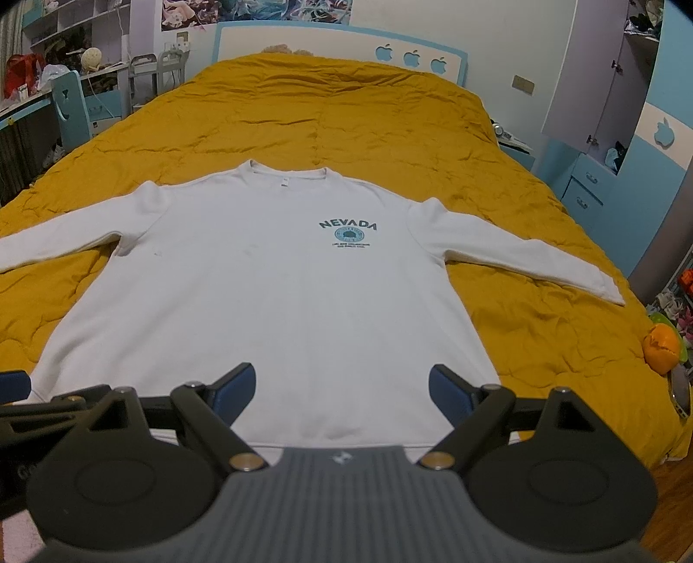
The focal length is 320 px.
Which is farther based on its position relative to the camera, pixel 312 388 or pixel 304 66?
pixel 304 66

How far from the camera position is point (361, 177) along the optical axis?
719 millimetres

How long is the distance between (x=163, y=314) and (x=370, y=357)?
24.6 centimetres

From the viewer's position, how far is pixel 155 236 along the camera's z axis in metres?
0.458

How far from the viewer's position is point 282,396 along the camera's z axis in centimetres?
28.8

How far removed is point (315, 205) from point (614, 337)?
0.603 meters

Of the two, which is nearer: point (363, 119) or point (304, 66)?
point (363, 119)

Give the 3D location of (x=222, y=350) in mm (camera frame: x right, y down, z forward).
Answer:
(-128, 65, 317)

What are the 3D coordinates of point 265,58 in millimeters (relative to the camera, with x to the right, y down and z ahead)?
(-442, -1289, 1421)

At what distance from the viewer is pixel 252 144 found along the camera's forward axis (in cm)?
81.5

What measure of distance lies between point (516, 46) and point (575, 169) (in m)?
0.939

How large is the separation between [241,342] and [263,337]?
25 millimetres

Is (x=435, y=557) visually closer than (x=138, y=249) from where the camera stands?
Yes

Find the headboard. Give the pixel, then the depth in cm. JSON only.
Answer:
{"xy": [412, 56], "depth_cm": 160.5}

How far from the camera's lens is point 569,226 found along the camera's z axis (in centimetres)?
73.8

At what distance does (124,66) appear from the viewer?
1.276 meters

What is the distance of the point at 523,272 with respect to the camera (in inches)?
20.30

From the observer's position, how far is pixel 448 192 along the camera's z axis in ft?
2.377
